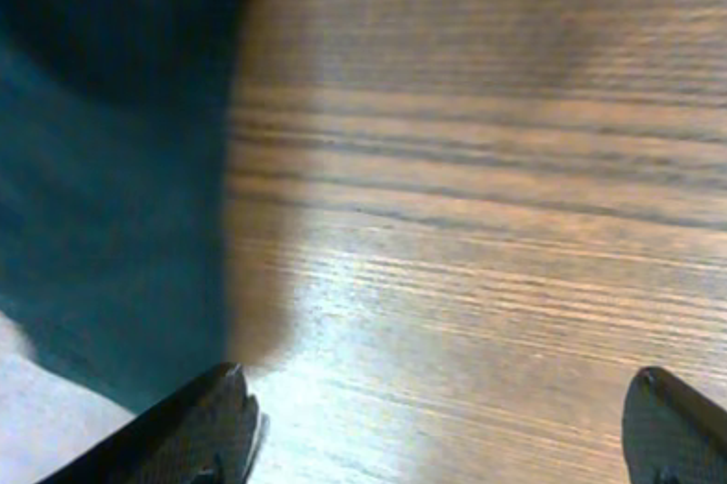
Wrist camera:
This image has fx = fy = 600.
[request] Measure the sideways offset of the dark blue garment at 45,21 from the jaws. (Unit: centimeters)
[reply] left: 12.1 centimeters
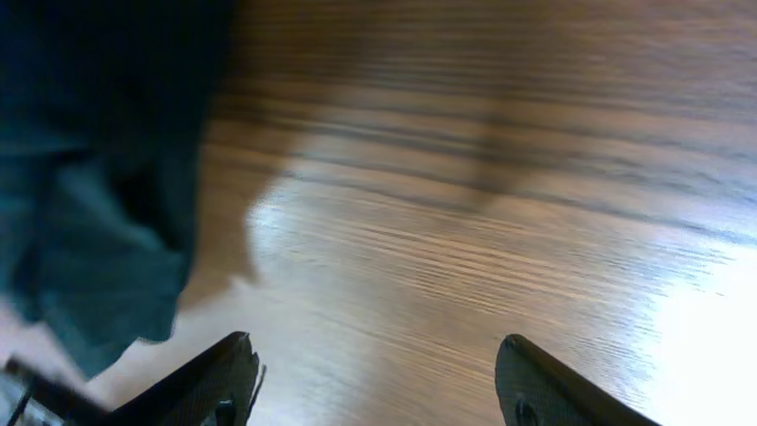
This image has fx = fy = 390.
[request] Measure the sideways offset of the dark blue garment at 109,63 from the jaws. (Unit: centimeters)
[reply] left: 8.2 centimeters
